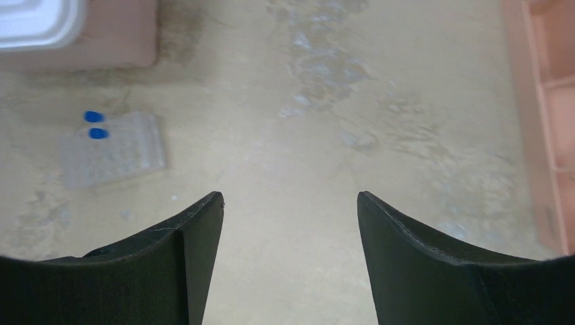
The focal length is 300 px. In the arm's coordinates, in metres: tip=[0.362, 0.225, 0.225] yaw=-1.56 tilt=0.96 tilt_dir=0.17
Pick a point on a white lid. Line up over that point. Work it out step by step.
White lid: pixel (41, 23)
Where the gripper would land: (329, 188)
Gap right in the picture ≈ -0.235 m
Gap up in the picture ≈ 0.146 m
Picture right, in the arm's axes = (cos(yaw), sin(yaw)) = (cos(-1.56), sin(-1.56)) = (0.011, -1.000)
Picture up, in the arm's axes = (-sin(yaw), cos(yaw)) = (1.000, 0.011)
Move = gap right * picture right + gap up * picture up = -0.235 * (0.011, -1.000) + 0.146 * (1.000, 0.011) = (0.143, 0.237) m
Goal = tip + move = (0.362, 0.225) + (0.143, 0.237) = (0.505, 0.462) m
Distance to move = sqrt(0.143^2 + 0.237^2) = 0.277 m
Lined up to begin with (within 0.02 m)? 0.277 >= 0.02, so no
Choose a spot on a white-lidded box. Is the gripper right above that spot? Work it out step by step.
White-lidded box: pixel (60, 34)
Where the gripper would land: (329, 188)
Gap right in the picture ≈ -0.227 m
Gap up in the picture ≈ 0.140 m
Picture right, in the arm's axes = (cos(yaw), sin(yaw)) = (cos(-1.56), sin(-1.56)) = (0.011, -1.000)
Picture up, in the arm's axes = (-sin(yaw), cos(yaw)) = (1.000, 0.011)
Move = gap right * picture right + gap up * picture up = -0.227 * (0.011, -1.000) + 0.140 * (1.000, 0.011) = (0.138, 0.229) m
Goal = tip + move = (0.362, 0.225) + (0.138, 0.229) = (0.500, 0.454) m
Distance to move = sqrt(0.138^2 + 0.229^2) = 0.267 m
Lined up (within 0.02 m)? 0.267 >= 0.02, so no
